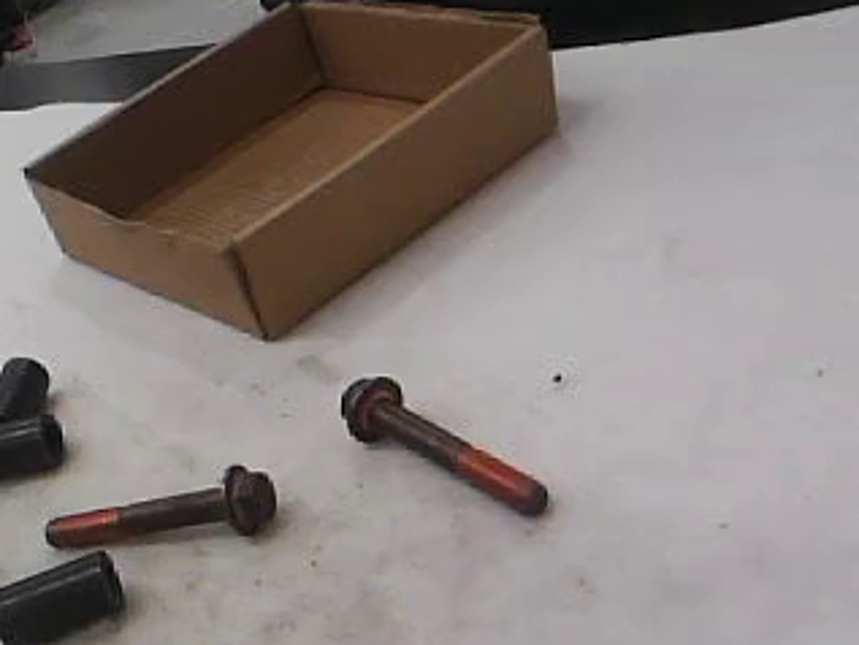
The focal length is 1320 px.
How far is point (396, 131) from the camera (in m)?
0.46
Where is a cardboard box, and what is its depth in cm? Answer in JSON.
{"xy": [258, 177], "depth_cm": 55.1}
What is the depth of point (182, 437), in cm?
42.2
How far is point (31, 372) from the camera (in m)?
0.46
